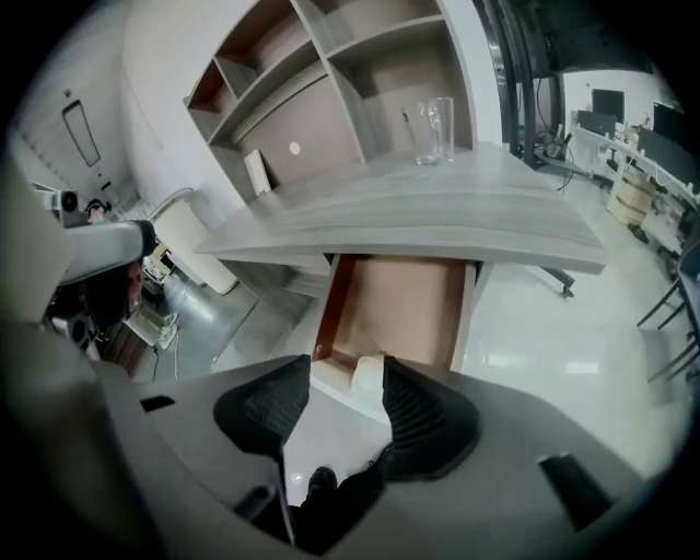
**Please report the distance between the lens and the open drawer. Report lengths in centimetres. It may not be in the frame, in which case answer "absent".**
23.9 centimetres.

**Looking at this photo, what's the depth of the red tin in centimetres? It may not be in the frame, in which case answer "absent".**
absent

**Where in the image do you see any counter, and how far from the camera (in centimetres)? It may not be in the frame, in which case answer "absent".**
(438, 213), 12.7 centimetres

